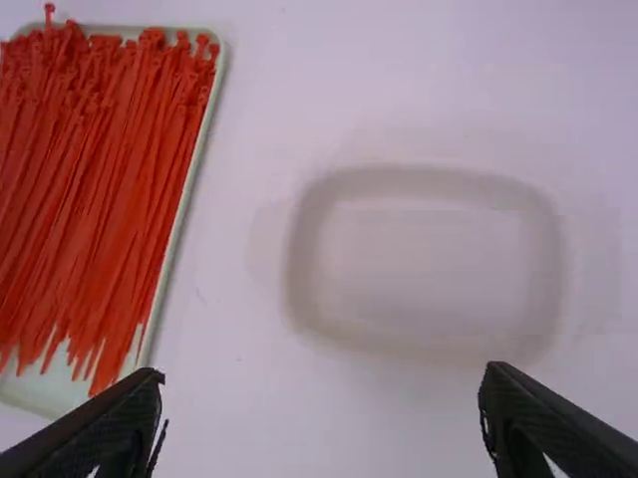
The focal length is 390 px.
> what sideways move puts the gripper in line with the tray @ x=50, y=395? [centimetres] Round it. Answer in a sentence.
Compared with the fingertips, the tray @ x=50, y=395 sits off to the side by 24 cm to the left.
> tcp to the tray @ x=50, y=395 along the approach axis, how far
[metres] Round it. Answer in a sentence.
Ignoring sideways offset, the tray @ x=50, y=395 is ahead of the fingertips along the tool axis by 0.18 m.
